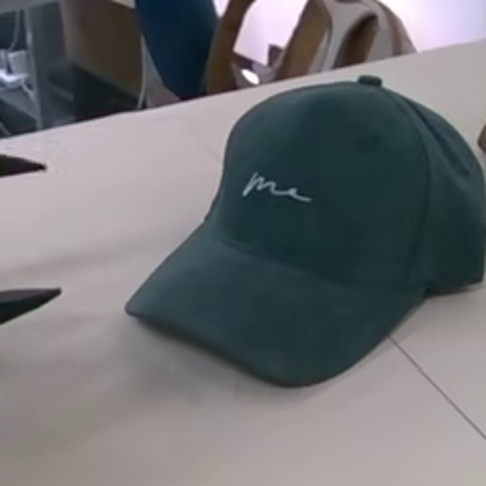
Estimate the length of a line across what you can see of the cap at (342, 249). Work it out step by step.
Physical size ≈ 15.1 cm
Edge pixels: (223, 177), (424, 299)
Size in the image = √((424 − 223)² + (299 − 177)²) = 235 px
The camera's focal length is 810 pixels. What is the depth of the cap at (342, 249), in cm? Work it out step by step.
Depth = focal length × physical size ÷ size in the image = 810 × 15.1 ÷ 235 = 52.0 cm
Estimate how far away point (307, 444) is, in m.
0.431
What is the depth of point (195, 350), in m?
0.500
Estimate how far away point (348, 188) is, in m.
0.483
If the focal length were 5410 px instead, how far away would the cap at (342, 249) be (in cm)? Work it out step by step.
Depth = focal length × physical size ÷ size in the image = 5410 × 15.1 ÷ 235 = 347.6 cm
